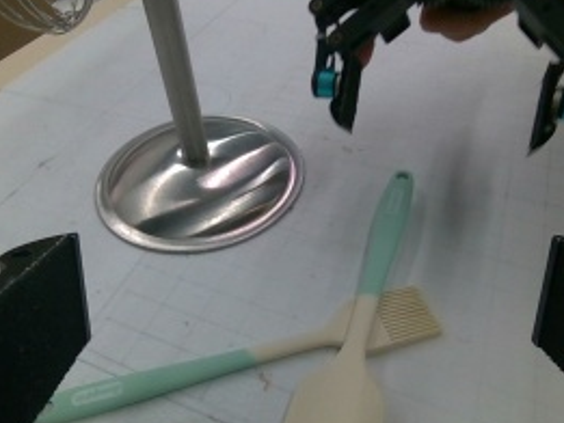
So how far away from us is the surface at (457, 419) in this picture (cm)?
20.8 centimetres from the camera.
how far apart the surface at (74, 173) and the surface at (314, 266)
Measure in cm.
Close to 19.7 centimetres.
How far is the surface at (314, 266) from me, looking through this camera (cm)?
Depth: 27.2 centimetres.
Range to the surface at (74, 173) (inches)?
About 13.5 inches from the camera.
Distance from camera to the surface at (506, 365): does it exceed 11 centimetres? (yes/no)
yes
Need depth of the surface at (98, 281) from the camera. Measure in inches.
The depth is 10.6 inches.
